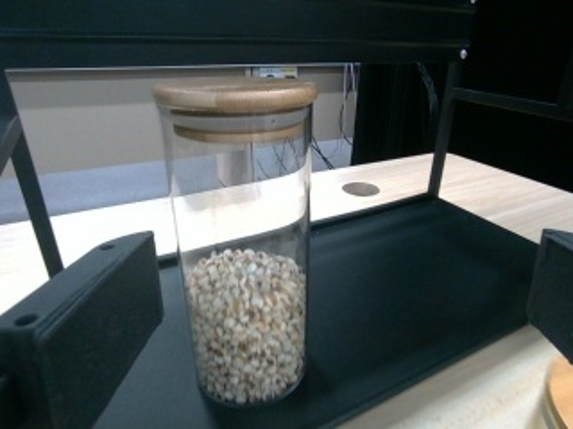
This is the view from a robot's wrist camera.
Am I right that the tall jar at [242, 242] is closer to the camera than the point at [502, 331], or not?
yep
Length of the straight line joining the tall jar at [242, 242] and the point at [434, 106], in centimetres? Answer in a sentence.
A straight line from the tall jar at [242, 242] to the point at [434, 106] would be 116.8 cm long.
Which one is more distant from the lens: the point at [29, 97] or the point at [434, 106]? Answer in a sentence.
Comparing the point at [29, 97] with the point at [434, 106], the object at greater depth is the point at [29, 97].
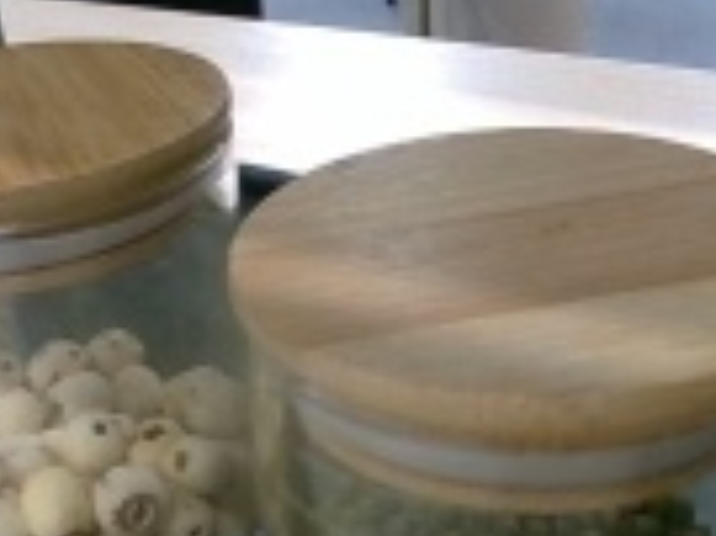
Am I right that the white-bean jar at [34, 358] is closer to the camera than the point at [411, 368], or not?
nope
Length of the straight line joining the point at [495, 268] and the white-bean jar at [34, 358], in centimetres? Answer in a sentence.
A straight line from the point at [495, 268] to the white-bean jar at [34, 358] would be 8.6 cm long.
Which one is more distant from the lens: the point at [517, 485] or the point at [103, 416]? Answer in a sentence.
Comparing the point at [517, 485] with the point at [103, 416], the object at greater depth is the point at [103, 416].
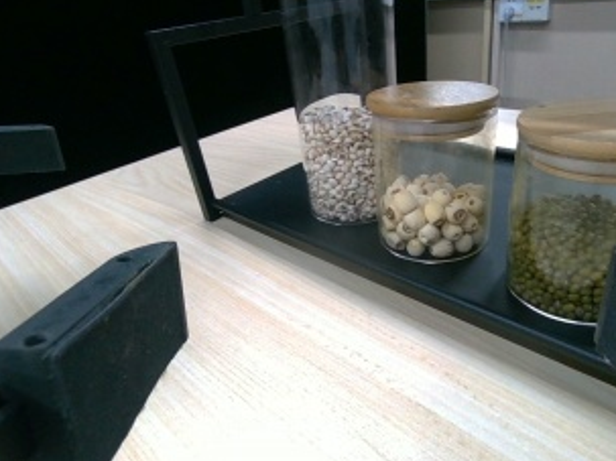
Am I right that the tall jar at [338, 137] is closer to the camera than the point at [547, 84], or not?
yep
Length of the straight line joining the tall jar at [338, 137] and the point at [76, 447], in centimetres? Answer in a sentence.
A straight line from the tall jar at [338, 137] to the point at [76, 447] would be 26.6 cm long.
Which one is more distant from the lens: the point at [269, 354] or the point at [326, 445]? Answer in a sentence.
Comparing the point at [269, 354] with the point at [326, 445], the object at greater depth is the point at [269, 354].
